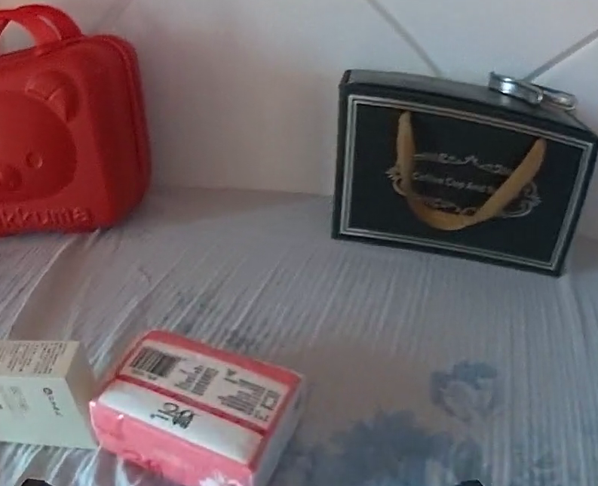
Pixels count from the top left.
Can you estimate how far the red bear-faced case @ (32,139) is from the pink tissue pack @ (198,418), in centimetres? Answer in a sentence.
A straight line from the pink tissue pack @ (198,418) to the red bear-faced case @ (32,139) would be 37.2 cm long.
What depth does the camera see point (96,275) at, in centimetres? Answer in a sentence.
Point (96,275) is at a depth of 45.4 cm.
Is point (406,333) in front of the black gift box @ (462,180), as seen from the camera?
yes
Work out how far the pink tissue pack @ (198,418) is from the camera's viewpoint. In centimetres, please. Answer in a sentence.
The camera sees the pink tissue pack @ (198,418) at a depth of 23.7 cm.
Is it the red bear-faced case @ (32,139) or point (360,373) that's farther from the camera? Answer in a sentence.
Of the red bear-faced case @ (32,139) and point (360,373), the more distant from the viewpoint is the red bear-faced case @ (32,139).
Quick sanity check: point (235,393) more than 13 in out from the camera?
no
